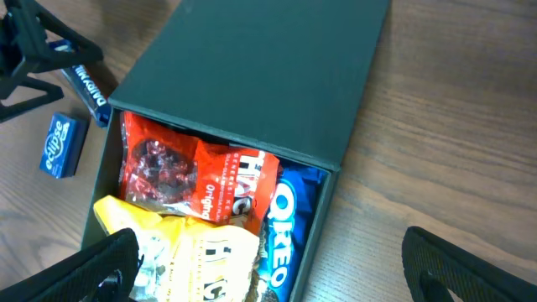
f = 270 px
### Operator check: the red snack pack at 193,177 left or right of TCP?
left

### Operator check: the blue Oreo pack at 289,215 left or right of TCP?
right

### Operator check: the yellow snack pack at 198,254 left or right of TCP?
left

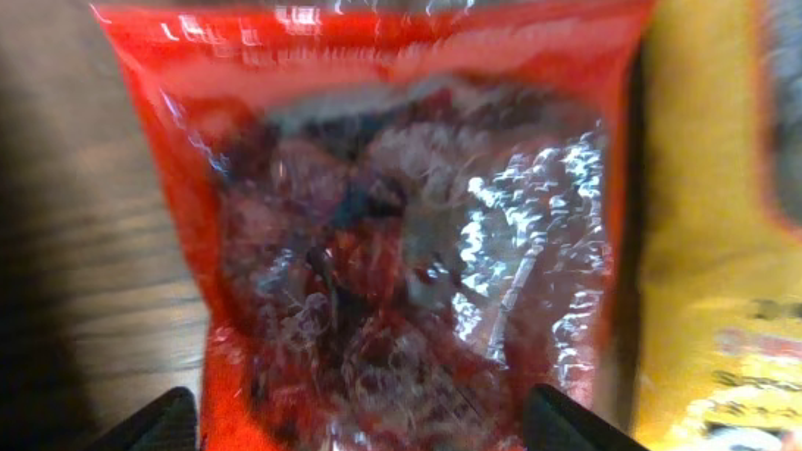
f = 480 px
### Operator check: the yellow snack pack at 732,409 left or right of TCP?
right

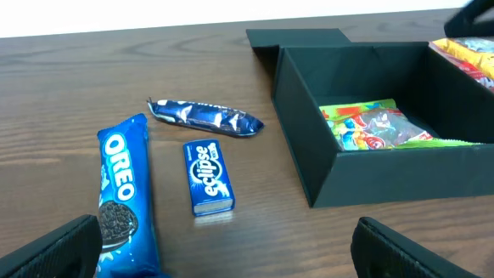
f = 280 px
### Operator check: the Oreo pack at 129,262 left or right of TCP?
left

